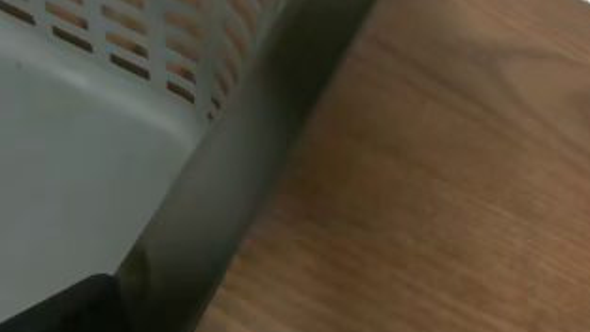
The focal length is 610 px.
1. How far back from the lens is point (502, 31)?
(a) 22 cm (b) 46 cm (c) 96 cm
(b)
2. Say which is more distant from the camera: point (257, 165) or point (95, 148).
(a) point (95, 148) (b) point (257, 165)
(a)
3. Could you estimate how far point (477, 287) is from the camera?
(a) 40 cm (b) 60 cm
(a)
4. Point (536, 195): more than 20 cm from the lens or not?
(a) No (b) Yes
(b)
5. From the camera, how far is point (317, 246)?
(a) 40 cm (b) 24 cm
(a)
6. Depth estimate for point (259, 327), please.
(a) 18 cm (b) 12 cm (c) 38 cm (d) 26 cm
(c)
